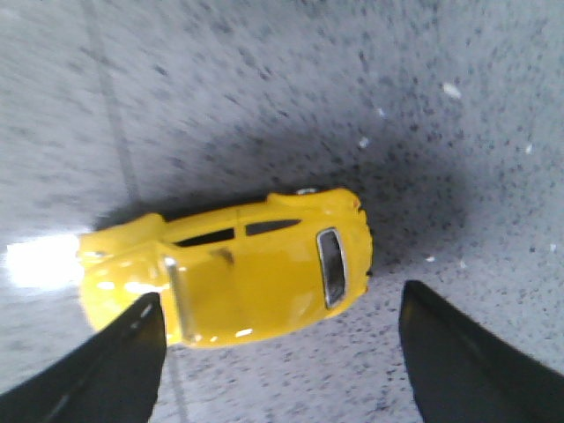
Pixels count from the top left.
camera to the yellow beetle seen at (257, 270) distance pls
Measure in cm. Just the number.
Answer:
13.8
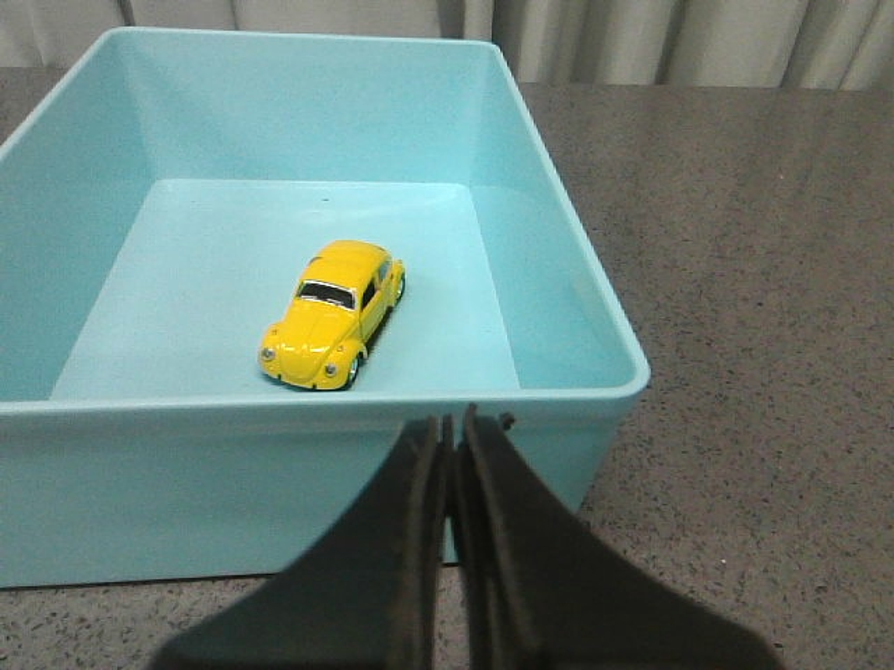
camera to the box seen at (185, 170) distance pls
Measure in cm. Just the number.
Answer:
47.2
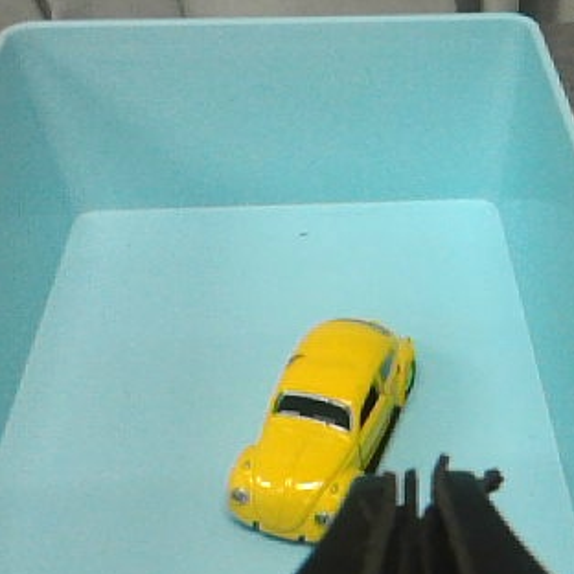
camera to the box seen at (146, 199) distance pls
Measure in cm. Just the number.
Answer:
46.5
